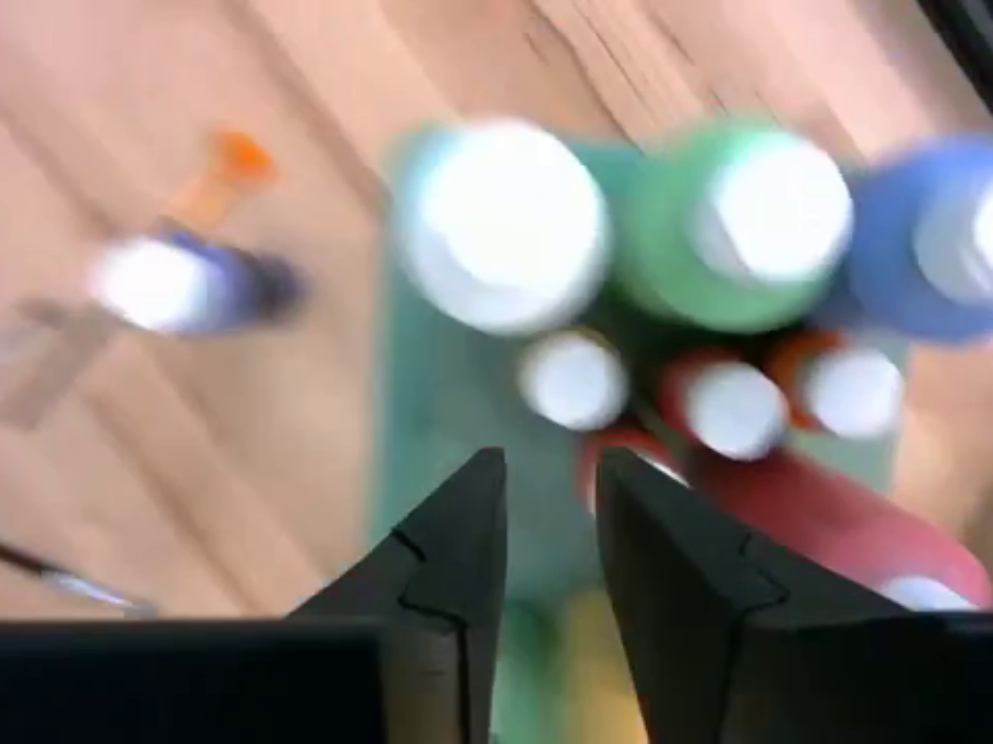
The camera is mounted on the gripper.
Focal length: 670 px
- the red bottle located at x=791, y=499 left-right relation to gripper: right
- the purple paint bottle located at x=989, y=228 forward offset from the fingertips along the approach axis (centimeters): 3.6
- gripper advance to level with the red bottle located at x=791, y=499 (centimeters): 8.2
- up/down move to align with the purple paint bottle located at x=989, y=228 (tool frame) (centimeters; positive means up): 3.5
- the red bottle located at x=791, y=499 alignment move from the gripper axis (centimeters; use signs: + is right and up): 7.7, -5.4
